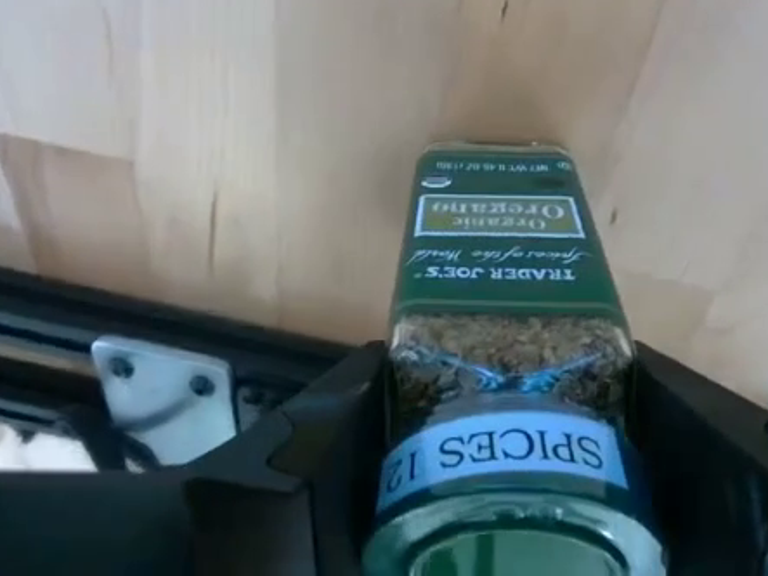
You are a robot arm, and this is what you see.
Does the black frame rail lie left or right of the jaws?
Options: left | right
left
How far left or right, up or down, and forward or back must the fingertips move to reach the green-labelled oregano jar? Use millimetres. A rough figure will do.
Right: 1mm; up: 16mm; back: 13mm.
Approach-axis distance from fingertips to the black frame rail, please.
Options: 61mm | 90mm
90mm
